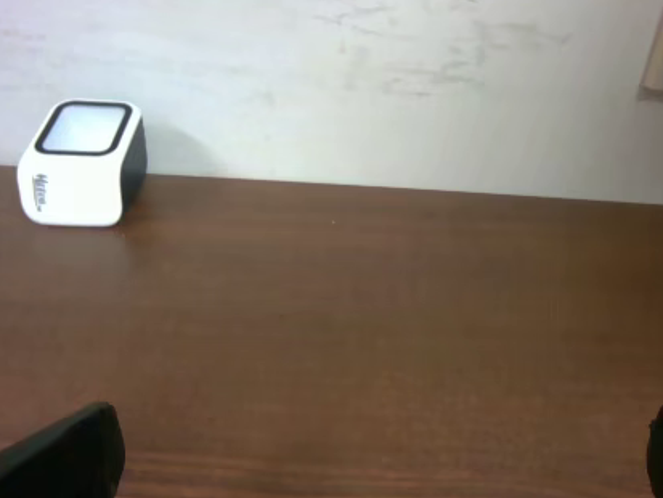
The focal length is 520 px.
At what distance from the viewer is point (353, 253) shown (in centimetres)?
49.4

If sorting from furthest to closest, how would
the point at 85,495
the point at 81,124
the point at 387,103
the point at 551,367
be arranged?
the point at 387,103, the point at 81,124, the point at 551,367, the point at 85,495

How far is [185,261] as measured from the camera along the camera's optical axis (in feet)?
1.537

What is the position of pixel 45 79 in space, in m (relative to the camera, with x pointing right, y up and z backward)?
(-0.307, 0.183, -0.586)

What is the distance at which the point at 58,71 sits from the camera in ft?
1.908

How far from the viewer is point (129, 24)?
1.818ft

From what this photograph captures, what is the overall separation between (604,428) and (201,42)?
514mm

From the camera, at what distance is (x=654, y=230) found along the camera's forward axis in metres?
0.564

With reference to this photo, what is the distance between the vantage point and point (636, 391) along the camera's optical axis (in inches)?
13.49

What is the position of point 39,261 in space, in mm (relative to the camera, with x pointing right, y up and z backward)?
(-245, -10, -461)

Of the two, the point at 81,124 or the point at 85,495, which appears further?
the point at 81,124

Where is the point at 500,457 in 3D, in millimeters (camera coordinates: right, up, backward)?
(98, -121, -295)

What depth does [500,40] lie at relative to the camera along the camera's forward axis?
540 millimetres

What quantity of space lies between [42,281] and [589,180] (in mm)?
586

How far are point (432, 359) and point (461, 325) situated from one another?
0.162 feet

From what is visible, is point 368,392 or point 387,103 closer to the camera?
point 368,392

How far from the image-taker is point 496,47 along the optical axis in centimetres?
54.3

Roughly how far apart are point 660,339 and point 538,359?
0.114 metres

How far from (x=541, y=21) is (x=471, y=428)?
1.419 ft

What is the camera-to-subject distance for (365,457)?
0.966 ft

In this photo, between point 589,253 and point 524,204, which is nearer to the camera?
point 589,253

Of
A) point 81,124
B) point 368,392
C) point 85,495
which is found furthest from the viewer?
point 81,124

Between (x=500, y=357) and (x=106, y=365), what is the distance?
269 mm
